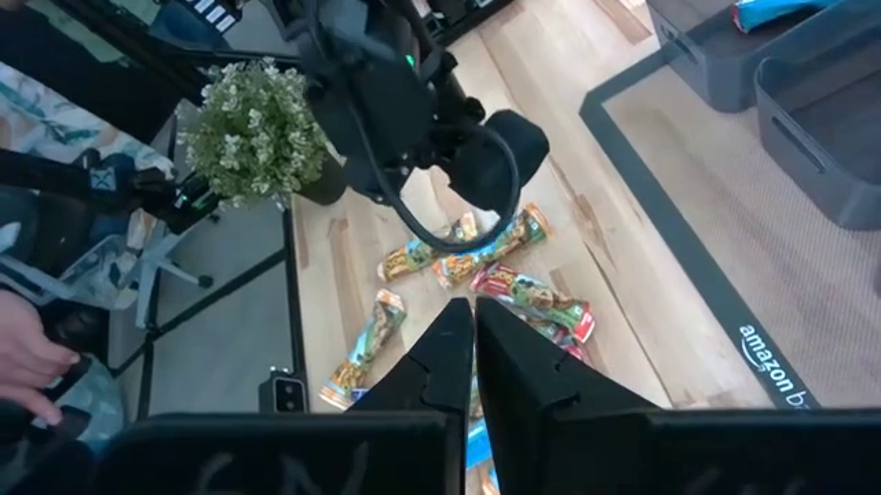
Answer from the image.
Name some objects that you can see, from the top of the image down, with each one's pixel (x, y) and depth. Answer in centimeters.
- gray plastic bin: [701, 40]; 46.4 cm
- gray plastic bin: [819, 116]; 38.2 cm
- potted plant: [253, 136]; 51.2 cm
- white office chair: [55, 248]; 177.2 cm
- gray mesh mat: [793, 289]; 34.2 cm

